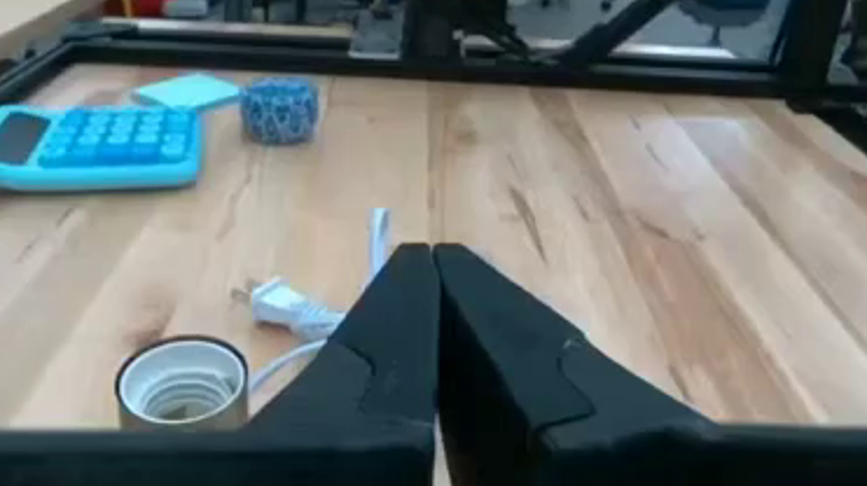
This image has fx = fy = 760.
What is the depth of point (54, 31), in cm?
91.3
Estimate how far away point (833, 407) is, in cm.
32.3
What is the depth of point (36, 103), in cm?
65.9
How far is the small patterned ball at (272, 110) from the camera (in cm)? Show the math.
Actual span ≈ 5.9 cm
Opposite edges: (241, 110), (318, 110)
Span in the image = 318 - 241 = 77 px
Distance = focal length * actual span / span in the image = 760 * 5.9 / 77 = 58.2 cm
